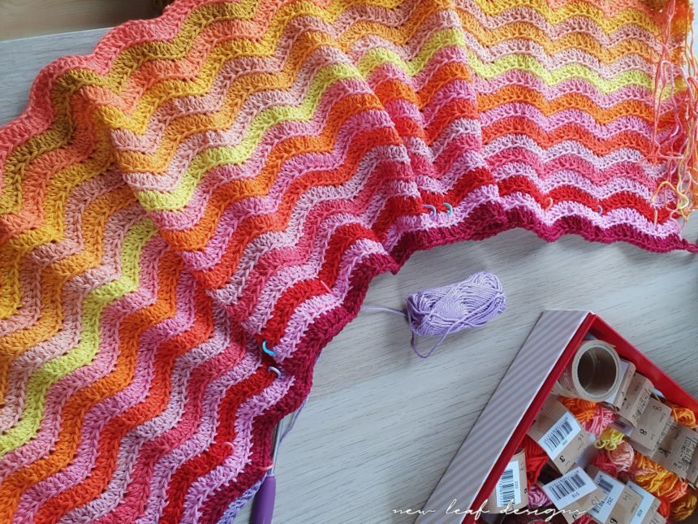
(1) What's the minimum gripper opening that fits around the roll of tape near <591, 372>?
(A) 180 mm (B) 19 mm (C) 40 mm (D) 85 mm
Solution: C
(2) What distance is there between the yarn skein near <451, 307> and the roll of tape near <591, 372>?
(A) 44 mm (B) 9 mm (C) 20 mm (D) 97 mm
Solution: D
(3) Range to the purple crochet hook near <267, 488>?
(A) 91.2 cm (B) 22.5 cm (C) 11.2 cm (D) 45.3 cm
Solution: D
